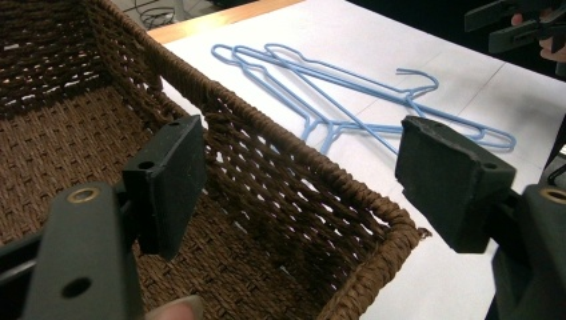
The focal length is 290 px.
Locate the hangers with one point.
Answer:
(327, 124)

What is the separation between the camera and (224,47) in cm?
45.5

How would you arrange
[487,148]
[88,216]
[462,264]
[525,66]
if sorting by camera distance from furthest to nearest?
[525,66]
[487,148]
[462,264]
[88,216]

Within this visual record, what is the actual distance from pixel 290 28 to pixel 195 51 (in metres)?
0.186

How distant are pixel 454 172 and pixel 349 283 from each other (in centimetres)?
5.6

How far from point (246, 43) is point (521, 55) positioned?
0.498 meters

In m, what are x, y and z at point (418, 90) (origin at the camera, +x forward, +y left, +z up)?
(0.418, -0.196, 0.102)

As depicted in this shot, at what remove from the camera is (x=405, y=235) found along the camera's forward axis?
4.55 inches

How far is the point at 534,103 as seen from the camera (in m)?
0.424

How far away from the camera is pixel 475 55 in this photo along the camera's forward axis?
51.7 centimetres

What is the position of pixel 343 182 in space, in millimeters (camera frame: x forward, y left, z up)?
(136, -28, -10)

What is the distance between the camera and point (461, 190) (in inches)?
3.15

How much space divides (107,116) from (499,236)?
35.4 cm

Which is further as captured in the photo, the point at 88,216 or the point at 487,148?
the point at 487,148

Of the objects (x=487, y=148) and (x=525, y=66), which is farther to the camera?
(x=525, y=66)

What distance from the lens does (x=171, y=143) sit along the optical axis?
8.8 centimetres

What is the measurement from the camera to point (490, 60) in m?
0.509

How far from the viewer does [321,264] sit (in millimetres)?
181
